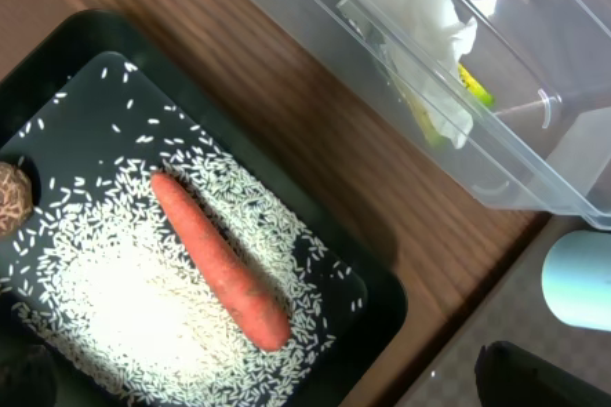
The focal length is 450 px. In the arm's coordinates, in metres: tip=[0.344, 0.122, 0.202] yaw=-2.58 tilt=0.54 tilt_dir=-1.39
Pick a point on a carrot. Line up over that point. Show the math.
Carrot: pixel (244, 297)
Going straight down, the gripper lands at: (200, 274)
Error right in the picture: about 0.026 m
Error up in the picture: about -0.013 m
Picture right, in the arm's axes = (cos(yaw), sin(yaw)) = (cos(-2.58), sin(-2.58)) = (-0.846, -0.533)
Picture up, in the arm's axes = (-sin(yaw), cos(yaw)) = (0.533, -0.846)
Move = error right * picture right + error up * picture up = 0.026 * (-0.846, -0.533) + (-0.013) * (0.533, -0.846) = (-0.029, -0.003) m
Goal = tip + move = (0.344, 0.122) + (-0.029, -0.003) = (0.315, 0.119) m
Length of the move = sqrt((-0.029)^2 + (-0.003)^2) = 0.029 m
Lined up before moving (within 0.02 m)? 0.029 >= 0.02, so no
